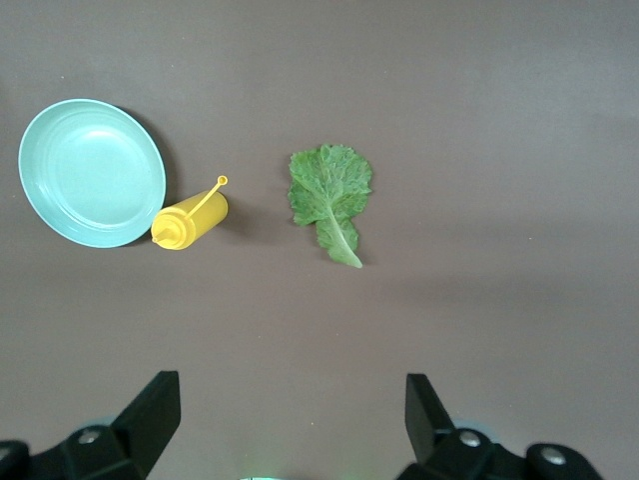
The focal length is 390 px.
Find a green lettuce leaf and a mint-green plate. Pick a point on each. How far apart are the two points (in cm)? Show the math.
Green lettuce leaf: pixel (329, 195), depth ≈ 51.8 cm
Mint-green plate: pixel (90, 170), depth ≈ 53.3 cm
Offset in the image plane ≈ 33.5 cm
Depth offset = 53.3 − 51.8 = 1.5 cm
Distance = √(offset in the image plane² + depth offset²) = √(33.5² + 1.5²) = 33.5 cm
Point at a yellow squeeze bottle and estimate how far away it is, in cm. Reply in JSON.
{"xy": [191, 219], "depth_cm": 41.1}
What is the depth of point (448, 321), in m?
0.582
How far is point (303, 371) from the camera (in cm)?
61.1
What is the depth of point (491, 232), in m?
0.545
